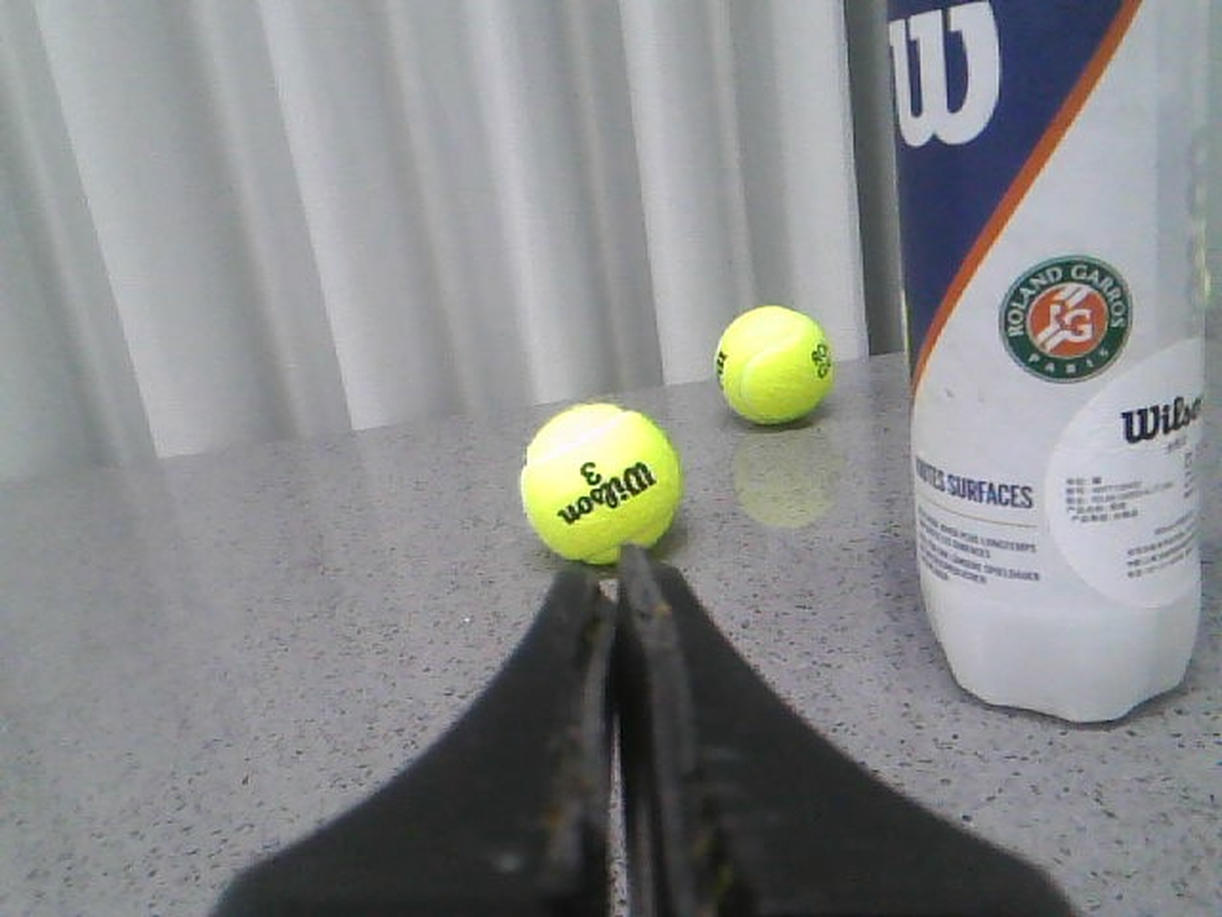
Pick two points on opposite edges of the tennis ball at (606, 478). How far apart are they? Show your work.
Physical size: about 6.7 cm
Endpoints: (525, 515), (673, 448)
Size in pixels = sqrt((673 - 525)^2 + (515 - 448)^2) = 162 px
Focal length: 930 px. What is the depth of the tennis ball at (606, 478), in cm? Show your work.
Depth = focal length * physical size / size in pixels = 930 * 6.7 / 162 = 38.5 cm
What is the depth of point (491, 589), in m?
0.40
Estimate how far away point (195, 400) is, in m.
0.68
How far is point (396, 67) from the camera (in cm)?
63.8
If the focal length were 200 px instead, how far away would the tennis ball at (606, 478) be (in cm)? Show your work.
Depth = focal length * physical size / size in pixels = 200 * 6.7 / 162 = 8.3 cm
